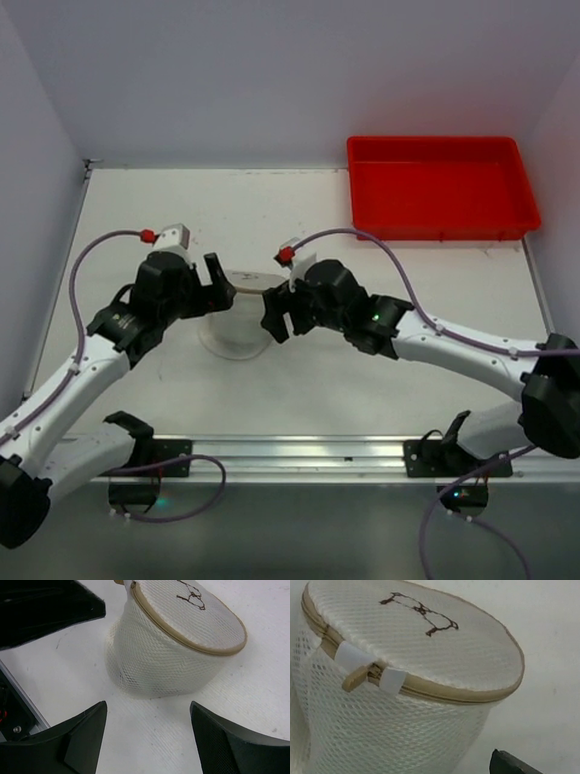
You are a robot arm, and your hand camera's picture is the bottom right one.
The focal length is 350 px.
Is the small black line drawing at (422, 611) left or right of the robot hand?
Right

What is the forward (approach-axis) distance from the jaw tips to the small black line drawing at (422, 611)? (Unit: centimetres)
12.2 centimetres

